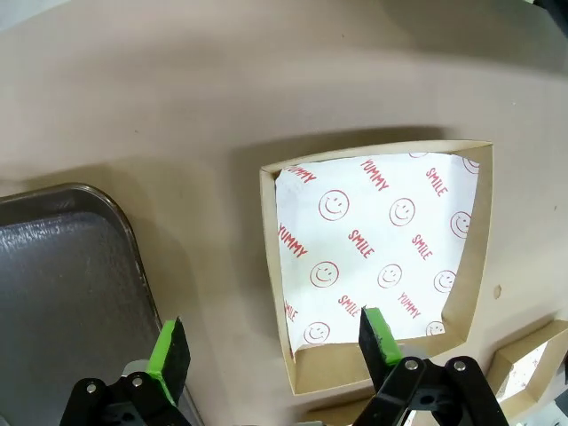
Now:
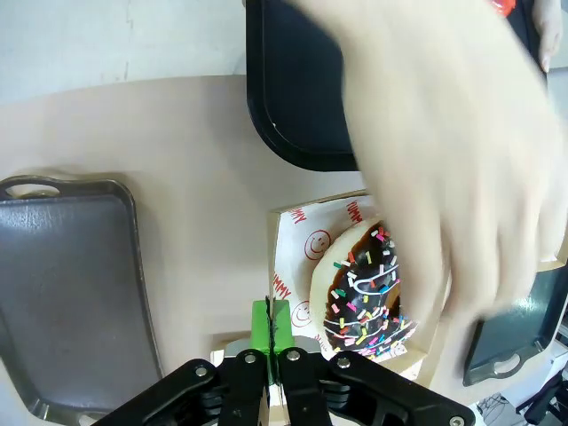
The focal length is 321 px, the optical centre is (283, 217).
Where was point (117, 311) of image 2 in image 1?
hidden
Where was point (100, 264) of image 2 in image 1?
[92, 330]
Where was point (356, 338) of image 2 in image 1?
out of view
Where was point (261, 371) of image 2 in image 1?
on the gripper
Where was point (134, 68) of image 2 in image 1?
out of view
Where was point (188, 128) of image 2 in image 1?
[230, 60]
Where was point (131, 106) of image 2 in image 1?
[110, 32]
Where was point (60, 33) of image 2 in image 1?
out of view
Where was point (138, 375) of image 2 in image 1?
out of view
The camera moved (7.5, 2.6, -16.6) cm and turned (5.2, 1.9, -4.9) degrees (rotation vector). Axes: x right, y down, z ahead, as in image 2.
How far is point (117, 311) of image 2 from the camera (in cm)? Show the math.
Match in image 1: hidden, so can't triangulate
Depth by eye ≈ 35.1 cm
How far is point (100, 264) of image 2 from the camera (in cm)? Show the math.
Match in image 1: (92, 330)
Lens distortion: too large to triangulate
Depth by eye ≈ 33.5 cm
